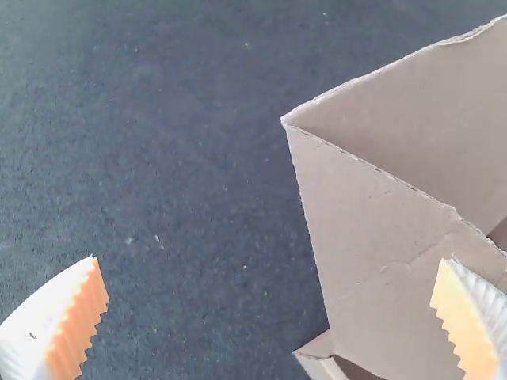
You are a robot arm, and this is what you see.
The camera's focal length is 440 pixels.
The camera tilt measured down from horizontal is 70 deg.
